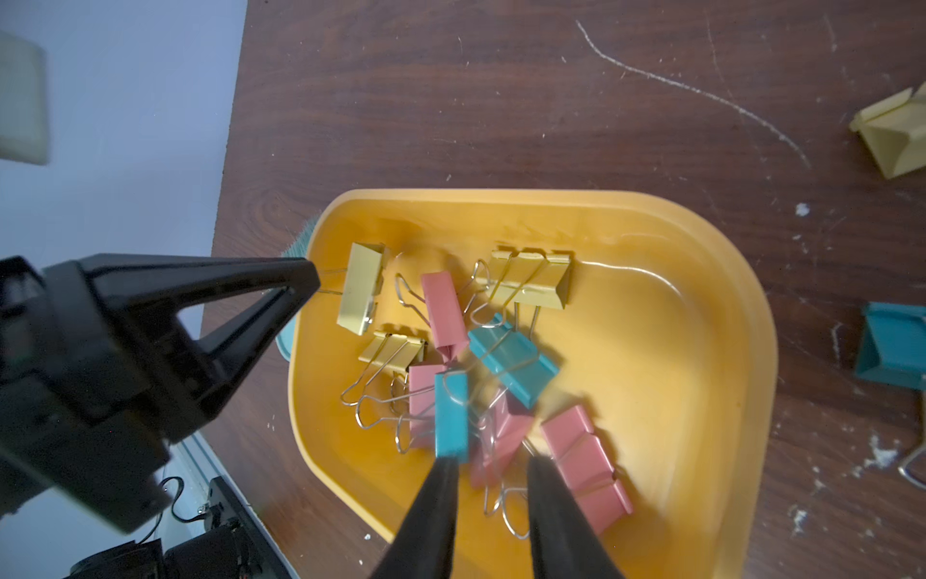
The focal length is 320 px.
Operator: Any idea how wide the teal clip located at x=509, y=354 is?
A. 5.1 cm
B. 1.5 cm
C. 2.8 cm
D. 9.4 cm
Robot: C.
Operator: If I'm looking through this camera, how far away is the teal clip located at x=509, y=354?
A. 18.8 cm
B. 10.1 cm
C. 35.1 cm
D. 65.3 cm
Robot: A.
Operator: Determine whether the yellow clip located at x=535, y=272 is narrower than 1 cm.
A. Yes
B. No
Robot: B.
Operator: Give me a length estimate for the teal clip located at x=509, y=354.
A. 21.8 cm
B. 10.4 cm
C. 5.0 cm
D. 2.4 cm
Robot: C.
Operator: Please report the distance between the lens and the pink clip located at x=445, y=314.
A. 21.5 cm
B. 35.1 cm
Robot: A.
